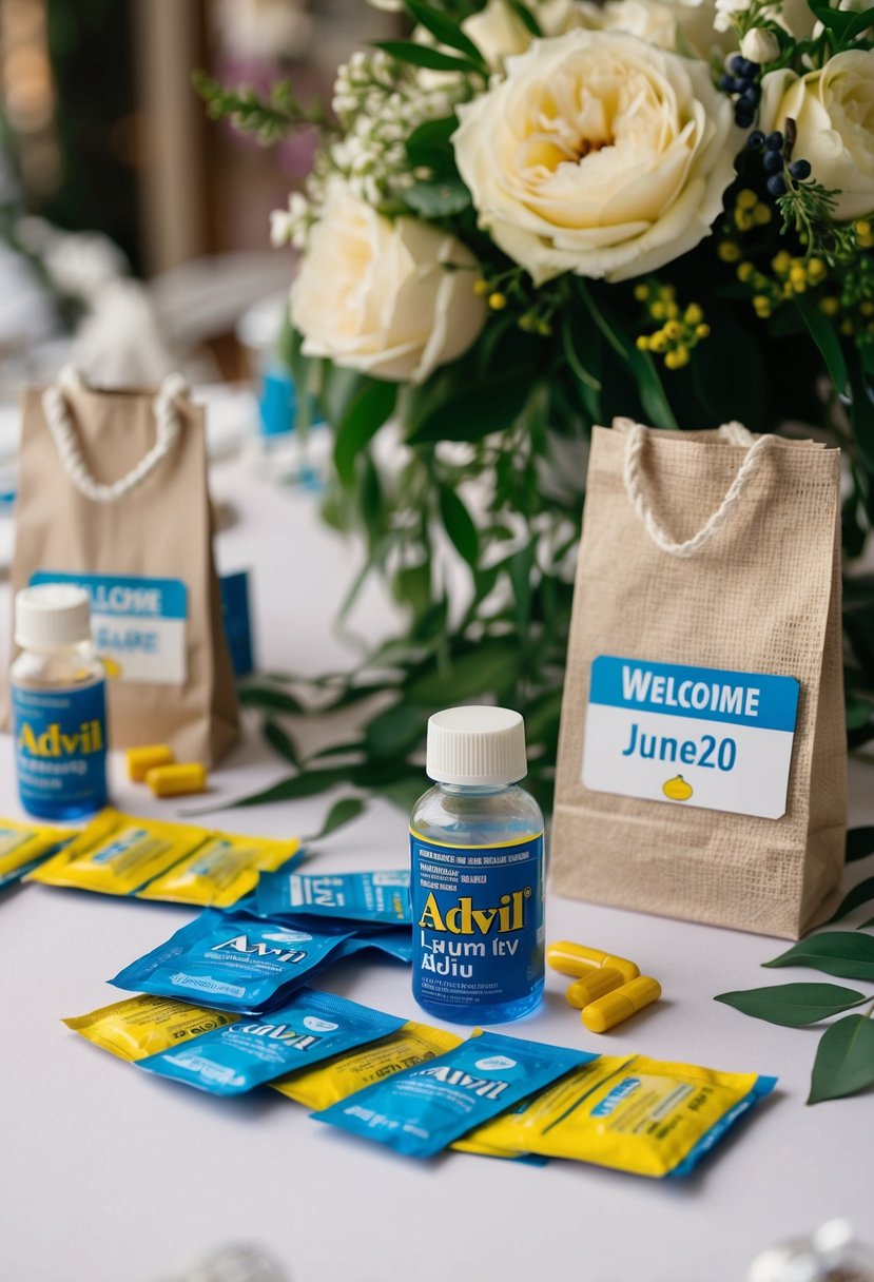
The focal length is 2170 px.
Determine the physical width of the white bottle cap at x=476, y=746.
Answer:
Roughly 2.5 cm
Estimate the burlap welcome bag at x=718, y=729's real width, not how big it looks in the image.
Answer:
Roughly 7.7 cm
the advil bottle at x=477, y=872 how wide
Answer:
Roughly 3.3 cm
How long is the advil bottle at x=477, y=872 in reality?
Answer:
Roughly 8.0 cm
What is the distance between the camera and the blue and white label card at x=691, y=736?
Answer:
Roughly 60.9 cm
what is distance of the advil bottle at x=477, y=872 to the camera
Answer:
Roughly 54.8 cm
